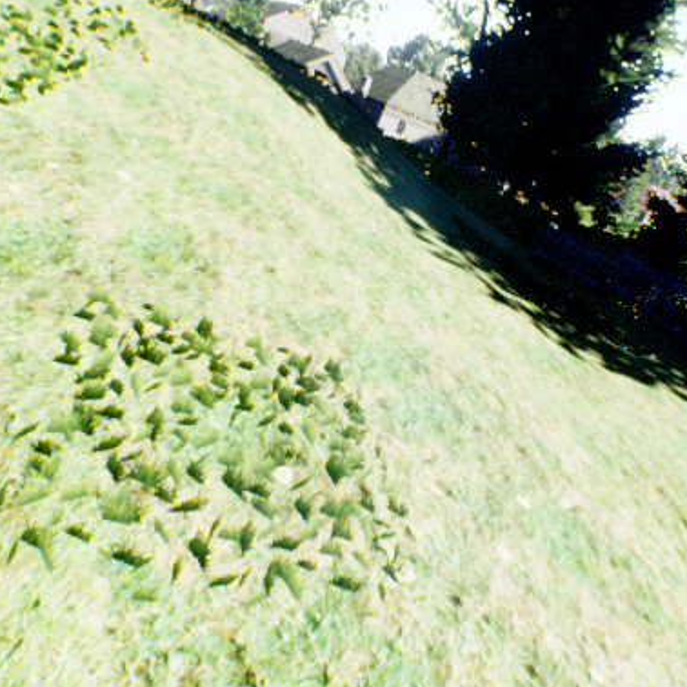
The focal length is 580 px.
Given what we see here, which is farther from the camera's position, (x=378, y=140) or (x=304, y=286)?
(x=378, y=140)

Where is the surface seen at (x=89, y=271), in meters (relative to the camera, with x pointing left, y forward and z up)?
(1.20, 2.90, 0.36)

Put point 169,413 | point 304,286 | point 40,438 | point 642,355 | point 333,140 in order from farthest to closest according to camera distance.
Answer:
point 333,140
point 642,355
point 304,286
point 169,413
point 40,438

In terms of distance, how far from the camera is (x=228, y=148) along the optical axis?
18.1 feet

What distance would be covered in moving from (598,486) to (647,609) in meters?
0.84

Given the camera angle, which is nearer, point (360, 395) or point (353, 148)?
point (360, 395)

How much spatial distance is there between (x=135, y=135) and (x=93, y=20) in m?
2.07

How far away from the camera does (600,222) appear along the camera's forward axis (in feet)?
105

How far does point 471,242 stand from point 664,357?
10.3 ft

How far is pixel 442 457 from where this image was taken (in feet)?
9.41

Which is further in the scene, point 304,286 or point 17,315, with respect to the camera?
point 304,286

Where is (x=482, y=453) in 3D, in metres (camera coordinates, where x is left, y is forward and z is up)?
(-0.73, 3.03, -0.56)

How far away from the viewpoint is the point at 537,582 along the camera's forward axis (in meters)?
2.40

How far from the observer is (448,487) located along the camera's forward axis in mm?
2667

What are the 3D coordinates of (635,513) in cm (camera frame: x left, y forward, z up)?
(-172, 336, -98)

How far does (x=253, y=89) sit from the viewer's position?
726 centimetres

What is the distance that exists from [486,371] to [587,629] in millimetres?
1971

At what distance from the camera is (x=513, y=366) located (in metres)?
4.42

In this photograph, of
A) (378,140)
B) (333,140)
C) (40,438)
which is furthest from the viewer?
(378,140)

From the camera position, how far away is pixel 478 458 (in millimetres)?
2973

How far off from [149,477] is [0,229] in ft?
5.32

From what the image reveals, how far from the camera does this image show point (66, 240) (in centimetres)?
301

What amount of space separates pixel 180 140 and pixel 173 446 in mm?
3605
